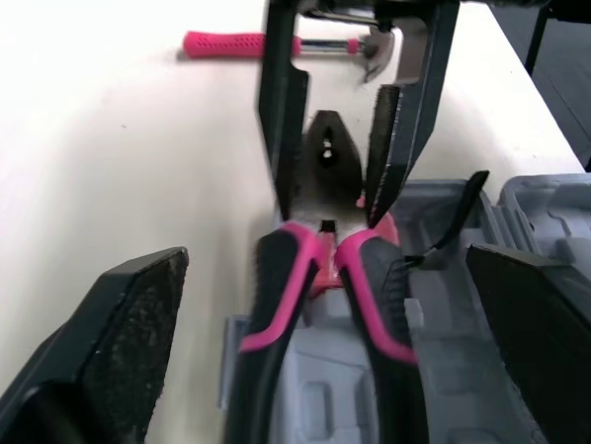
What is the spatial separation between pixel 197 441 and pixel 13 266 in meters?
0.15

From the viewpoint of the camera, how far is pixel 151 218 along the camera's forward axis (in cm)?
24.3

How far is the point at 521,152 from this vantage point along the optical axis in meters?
0.26

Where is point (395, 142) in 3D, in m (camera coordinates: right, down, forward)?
(0.031, -0.024, 0.121)

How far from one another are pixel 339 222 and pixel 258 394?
0.06 m

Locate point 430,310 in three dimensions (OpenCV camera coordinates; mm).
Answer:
(67, 43, 193)

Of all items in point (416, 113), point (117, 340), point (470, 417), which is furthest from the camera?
point (470, 417)

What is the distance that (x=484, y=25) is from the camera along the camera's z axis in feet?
1.12

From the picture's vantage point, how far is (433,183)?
22.2cm

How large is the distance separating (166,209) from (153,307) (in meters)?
0.18

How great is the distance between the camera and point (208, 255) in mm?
224

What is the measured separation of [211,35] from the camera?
337 millimetres

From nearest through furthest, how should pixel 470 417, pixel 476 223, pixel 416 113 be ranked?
pixel 416 113 < pixel 470 417 < pixel 476 223

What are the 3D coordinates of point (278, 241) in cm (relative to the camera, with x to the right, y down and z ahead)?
(-0.5, 0.6, 12.5)

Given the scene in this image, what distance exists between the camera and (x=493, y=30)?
33.7 cm

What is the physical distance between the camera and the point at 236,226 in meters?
0.23

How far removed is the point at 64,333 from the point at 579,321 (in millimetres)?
81

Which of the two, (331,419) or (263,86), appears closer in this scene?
(263,86)

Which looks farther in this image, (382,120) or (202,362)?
(202,362)

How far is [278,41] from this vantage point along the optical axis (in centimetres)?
11.9

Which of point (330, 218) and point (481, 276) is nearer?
point (481, 276)

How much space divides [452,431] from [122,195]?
0.23 m
